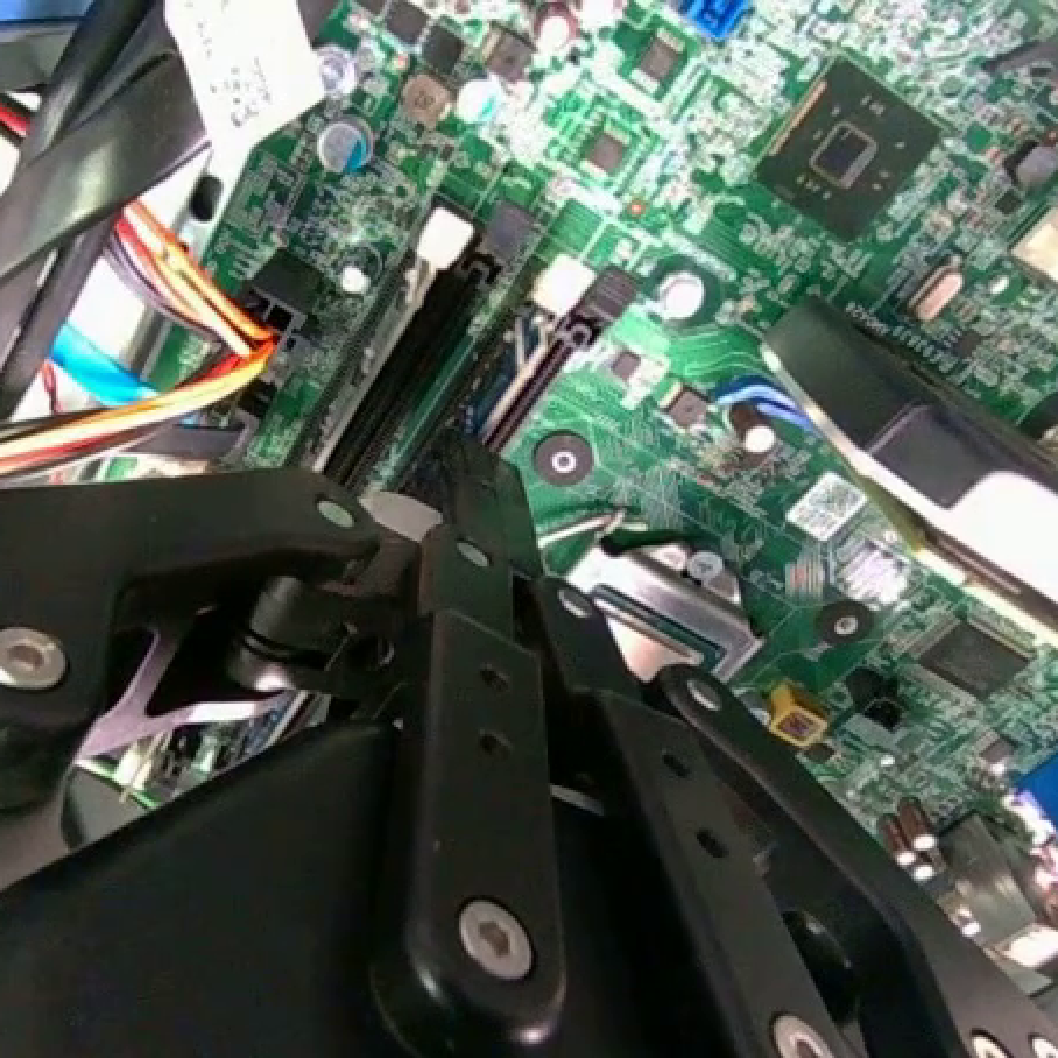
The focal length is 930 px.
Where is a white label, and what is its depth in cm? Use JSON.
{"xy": [245, 47], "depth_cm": 8.8}
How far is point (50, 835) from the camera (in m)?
0.074
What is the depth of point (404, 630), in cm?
10.6
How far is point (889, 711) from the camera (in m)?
0.204
